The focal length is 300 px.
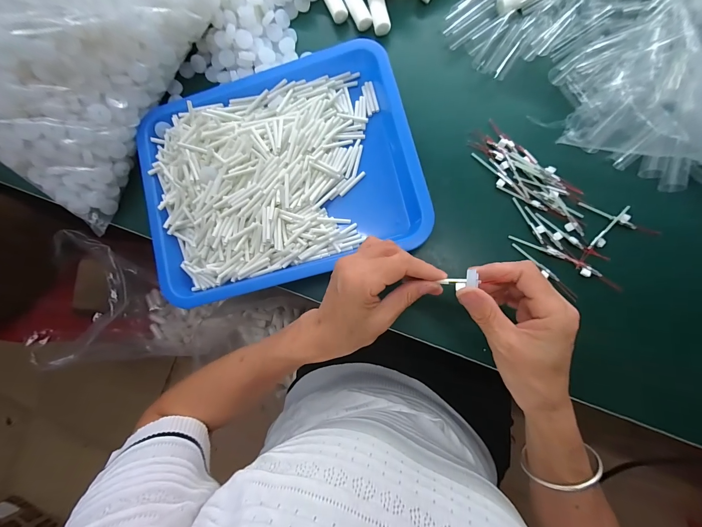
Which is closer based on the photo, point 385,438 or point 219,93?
point 385,438

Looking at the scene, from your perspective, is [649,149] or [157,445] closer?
[157,445]

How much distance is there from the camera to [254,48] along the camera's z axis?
1.279ft

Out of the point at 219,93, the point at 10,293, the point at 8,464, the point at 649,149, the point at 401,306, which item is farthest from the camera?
the point at 8,464

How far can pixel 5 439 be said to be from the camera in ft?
4.137

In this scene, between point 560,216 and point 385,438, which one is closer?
point 385,438

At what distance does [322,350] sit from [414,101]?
0.329 m

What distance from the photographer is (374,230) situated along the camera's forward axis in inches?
14.43

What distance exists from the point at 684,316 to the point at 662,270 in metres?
0.058

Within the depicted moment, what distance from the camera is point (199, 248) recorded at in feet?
1.216

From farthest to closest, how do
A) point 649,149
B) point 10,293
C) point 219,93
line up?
1. point 10,293
2. point 219,93
3. point 649,149

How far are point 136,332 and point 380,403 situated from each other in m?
0.775

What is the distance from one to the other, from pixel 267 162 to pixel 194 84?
0.649ft

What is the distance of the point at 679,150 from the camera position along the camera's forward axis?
311 mm

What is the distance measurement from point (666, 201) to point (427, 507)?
450 mm

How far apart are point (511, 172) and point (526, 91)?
0.346 feet

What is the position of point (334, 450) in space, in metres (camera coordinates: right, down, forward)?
(-0.014, 0.158, 0.256)

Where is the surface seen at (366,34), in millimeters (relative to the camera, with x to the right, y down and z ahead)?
(20, -298, 394)

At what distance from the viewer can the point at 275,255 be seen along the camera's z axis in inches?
14.09

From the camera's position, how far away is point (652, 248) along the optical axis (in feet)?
1.261

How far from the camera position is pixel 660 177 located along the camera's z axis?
31.6 centimetres

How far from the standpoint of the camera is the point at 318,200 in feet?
1.196

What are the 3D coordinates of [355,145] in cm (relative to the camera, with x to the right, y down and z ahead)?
(0.6, -14.5, 37.4)
